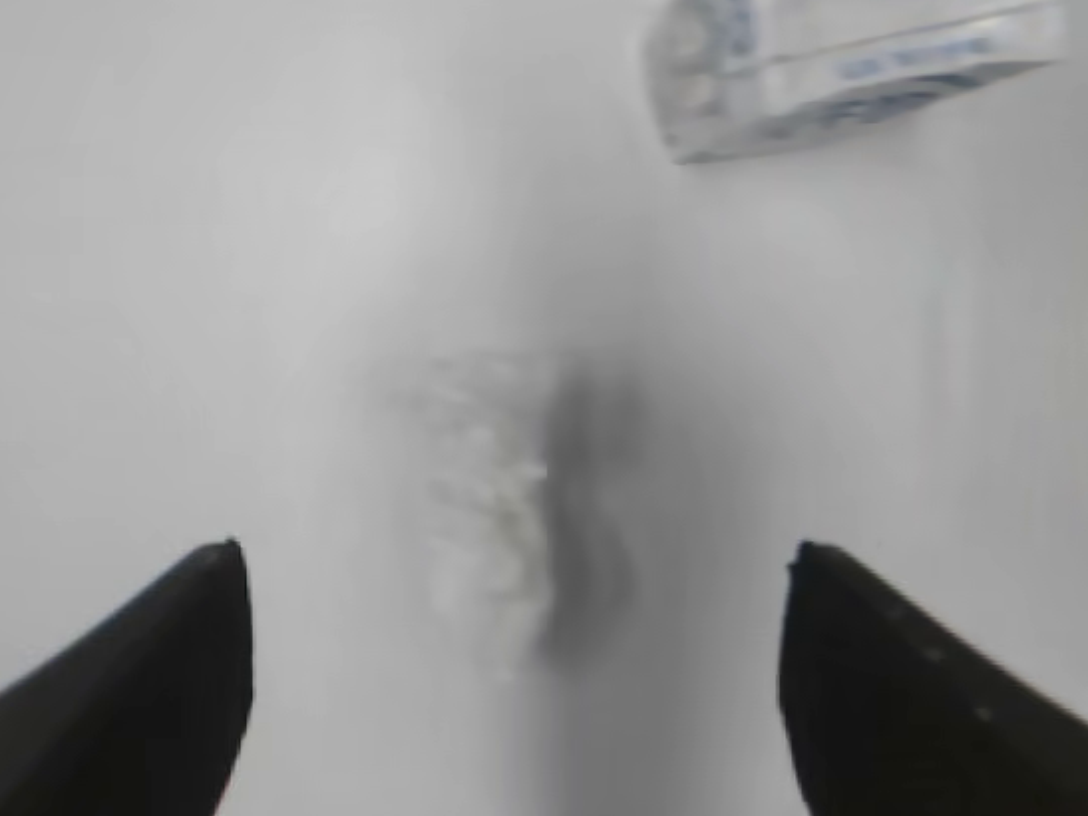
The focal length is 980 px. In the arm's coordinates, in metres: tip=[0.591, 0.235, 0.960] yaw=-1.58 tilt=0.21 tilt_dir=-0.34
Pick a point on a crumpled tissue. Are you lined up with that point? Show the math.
Crumpled tissue: at (486, 510)
Where the gripper would land: (464, 365)
Offset right in the picture: about 0.007 m
Offset up in the picture: about -0.047 m
Picture right, in the arm's axes = (cos(yaw), sin(yaw)) = (cos(-1.58), sin(-1.58)) = (-0.009, -1.000)
Picture up, in the arm's axes = (-sin(yaw), cos(yaw)) = (1.000, -0.009)
Move = offset right * picture right + offset up * picture up = 0.007 * (-0.009, -1.000) + (-0.047) * (1.000, -0.009) = (-0.047, -0.007) m
Target = tip + move = (0.591, 0.235) + (-0.047, -0.007) = (0.544, 0.228) m
Length of the move = sqrt((-0.047)^2 + (-0.007)^2) = 0.048 m
Lined up (within 0.02 m)? 0.048 >= 0.02, so no
